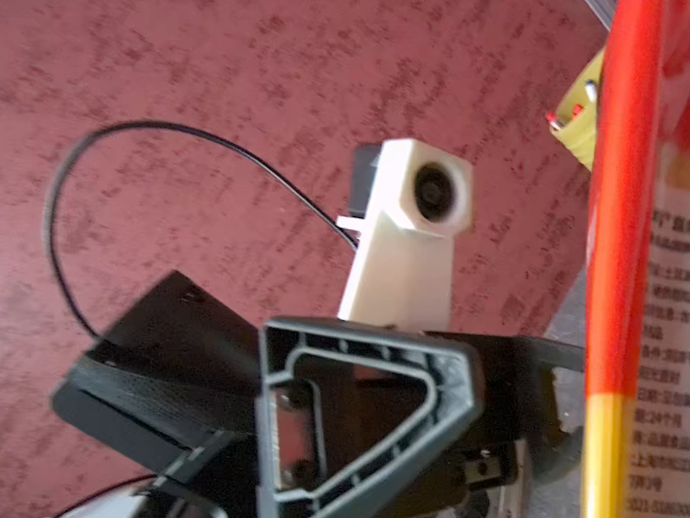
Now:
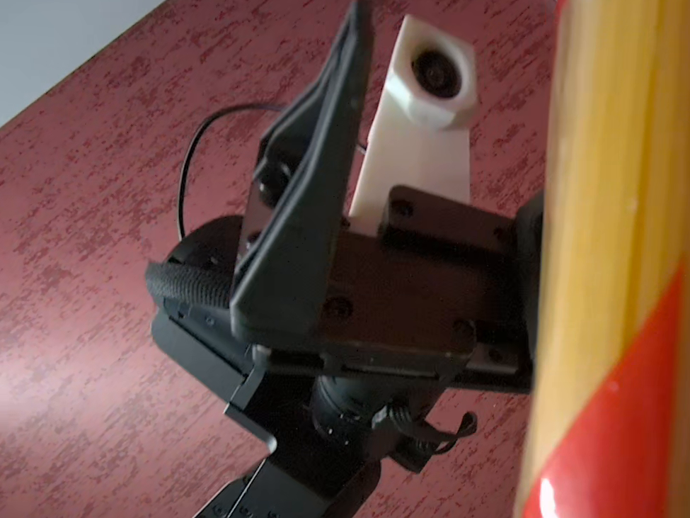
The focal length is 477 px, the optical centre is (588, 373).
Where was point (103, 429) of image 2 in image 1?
out of view
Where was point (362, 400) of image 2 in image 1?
moved
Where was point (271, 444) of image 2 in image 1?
moved
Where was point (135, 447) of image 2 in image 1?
out of view
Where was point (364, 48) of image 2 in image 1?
moved
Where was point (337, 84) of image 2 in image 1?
moved
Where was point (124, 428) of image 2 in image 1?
out of view
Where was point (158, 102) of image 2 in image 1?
out of view
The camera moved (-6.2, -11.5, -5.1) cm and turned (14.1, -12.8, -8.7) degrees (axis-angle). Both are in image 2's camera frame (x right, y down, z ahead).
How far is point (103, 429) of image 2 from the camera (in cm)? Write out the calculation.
Match in image 1: out of view, so can't triangulate
Estimated depth ≈ 56.6 cm
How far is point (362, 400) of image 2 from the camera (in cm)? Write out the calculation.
Match in image 1: it moved, so can't triangulate
Estimated depth ≈ 20.1 cm
